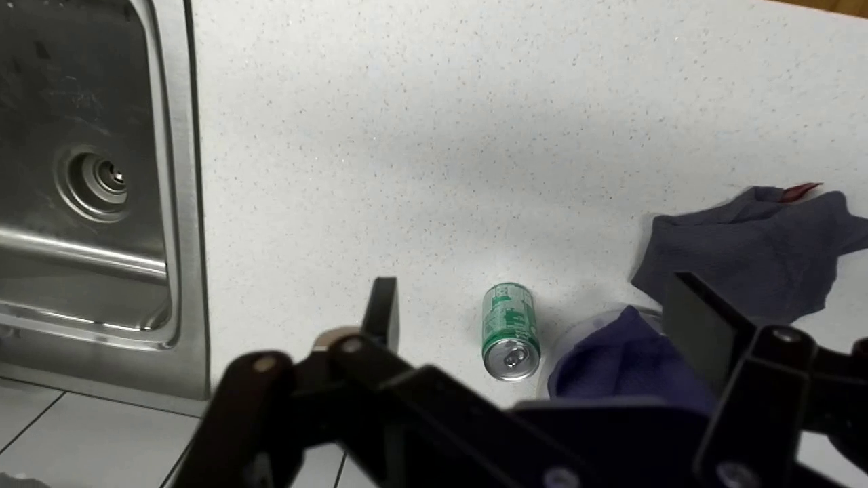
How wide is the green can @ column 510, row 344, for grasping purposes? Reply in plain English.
5.2 centimetres wide.
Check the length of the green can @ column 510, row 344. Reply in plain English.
I make the green can @ column 510, row 344 about 10.5 centimetres.
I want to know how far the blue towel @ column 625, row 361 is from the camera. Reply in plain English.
Roughly 51.2 centimetres from the viewpoint.
